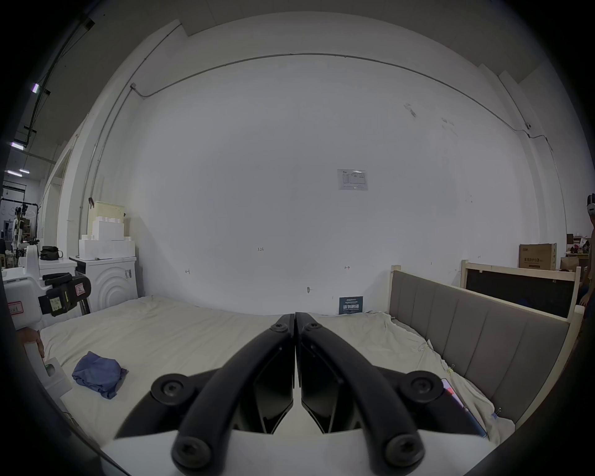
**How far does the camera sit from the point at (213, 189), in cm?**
127.2 cm

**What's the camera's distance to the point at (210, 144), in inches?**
50.8 in

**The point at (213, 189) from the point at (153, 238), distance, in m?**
0.787 m

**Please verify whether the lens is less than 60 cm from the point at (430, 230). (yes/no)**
no

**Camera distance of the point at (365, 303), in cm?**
118.5 cm

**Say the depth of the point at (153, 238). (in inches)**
50.9 in

